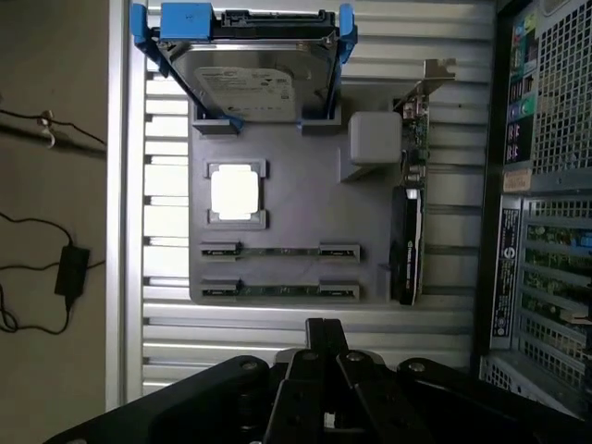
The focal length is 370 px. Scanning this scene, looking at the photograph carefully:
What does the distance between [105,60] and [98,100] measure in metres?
0.139

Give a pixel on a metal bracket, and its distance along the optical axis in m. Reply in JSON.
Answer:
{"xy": [437, 72], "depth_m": 0.218}

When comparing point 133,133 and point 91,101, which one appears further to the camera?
point 91,101

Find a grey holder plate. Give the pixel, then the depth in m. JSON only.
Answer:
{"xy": [296, 184], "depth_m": 0.341}

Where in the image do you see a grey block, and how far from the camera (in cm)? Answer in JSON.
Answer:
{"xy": [374, 138], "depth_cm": 20.1}

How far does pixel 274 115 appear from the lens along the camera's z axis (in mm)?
313

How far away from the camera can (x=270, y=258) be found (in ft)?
1.129

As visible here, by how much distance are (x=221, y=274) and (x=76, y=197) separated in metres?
1.129

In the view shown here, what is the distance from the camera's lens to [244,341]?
0.359 meters

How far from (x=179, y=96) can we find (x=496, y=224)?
0.320m

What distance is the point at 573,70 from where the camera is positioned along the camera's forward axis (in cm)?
24.5

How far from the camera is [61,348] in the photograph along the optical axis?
4.170ft

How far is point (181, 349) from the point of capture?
1.182ft

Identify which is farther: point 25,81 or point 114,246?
point 25,81

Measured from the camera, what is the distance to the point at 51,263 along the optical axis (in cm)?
124.8

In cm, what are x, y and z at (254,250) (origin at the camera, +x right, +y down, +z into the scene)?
(-3.8, 2.2, 34.2)

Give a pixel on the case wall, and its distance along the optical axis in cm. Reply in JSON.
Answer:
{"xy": [542, 184], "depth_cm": 26.9}

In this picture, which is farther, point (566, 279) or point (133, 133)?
point (133, 133)

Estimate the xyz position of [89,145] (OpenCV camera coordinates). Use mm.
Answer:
(-365, -143, 640)

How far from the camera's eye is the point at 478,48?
34.2cm

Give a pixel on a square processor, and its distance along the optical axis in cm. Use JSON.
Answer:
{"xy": [235, 192], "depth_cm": 32.9}

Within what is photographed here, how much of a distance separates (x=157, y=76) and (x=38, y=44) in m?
1.278
